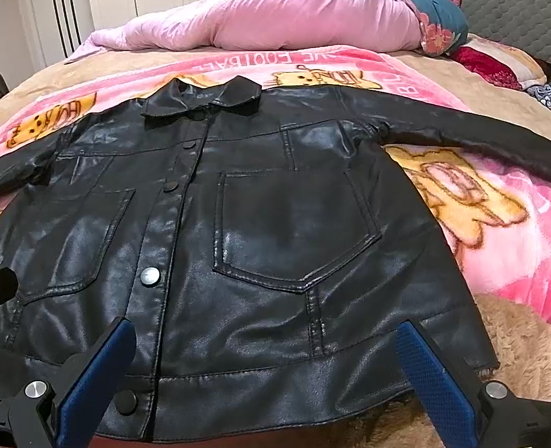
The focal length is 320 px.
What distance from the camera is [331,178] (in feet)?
1.005

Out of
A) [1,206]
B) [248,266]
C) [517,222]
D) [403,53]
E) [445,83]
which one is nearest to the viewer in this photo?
[248,266]

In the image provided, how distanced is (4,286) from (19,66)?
11.999 feet

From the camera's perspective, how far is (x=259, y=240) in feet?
0.807

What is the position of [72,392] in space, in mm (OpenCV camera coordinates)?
(-54, 45, 64)

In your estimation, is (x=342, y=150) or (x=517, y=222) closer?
(x=517, y=222)

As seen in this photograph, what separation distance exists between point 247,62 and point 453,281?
69.4cm

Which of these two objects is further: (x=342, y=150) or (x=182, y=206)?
(x=342, y=150)

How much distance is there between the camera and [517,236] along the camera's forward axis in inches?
9.76

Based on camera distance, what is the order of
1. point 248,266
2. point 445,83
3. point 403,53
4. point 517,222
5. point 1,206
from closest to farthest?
point 248,266 < point 517,222 < point 1,206 < point 445,83 < point 403,53

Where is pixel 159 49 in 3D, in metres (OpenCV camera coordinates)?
(-0.466, -0.716, 1.103)

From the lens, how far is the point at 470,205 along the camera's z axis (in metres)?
0.280

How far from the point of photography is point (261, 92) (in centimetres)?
51.1

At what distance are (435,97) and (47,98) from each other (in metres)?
0.994

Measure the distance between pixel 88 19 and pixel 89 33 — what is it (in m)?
0.160

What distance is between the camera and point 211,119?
45.0 centimetres

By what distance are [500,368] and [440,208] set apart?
6.92 inches

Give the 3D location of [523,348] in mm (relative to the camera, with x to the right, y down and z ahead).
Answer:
(151, 73, 140)

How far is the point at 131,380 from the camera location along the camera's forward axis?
6.79 inches

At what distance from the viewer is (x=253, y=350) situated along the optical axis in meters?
0.183

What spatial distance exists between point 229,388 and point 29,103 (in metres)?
1.116

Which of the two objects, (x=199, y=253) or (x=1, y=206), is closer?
(x=199, y=253)

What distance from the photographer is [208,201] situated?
0.936 feet
